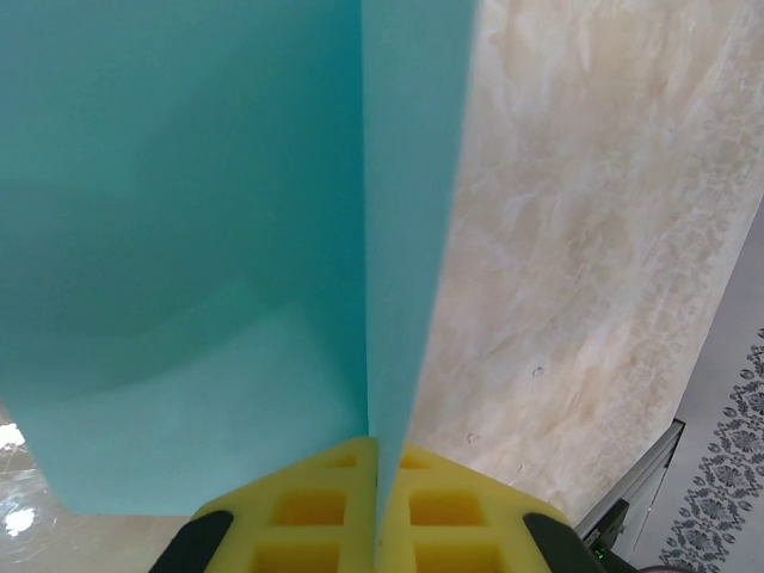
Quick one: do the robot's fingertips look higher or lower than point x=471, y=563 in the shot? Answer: higher
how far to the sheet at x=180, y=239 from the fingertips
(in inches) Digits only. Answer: 2.4
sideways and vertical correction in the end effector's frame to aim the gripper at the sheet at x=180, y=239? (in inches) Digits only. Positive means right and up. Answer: [-1.6, 1.5]
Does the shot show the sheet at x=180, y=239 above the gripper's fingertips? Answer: yes
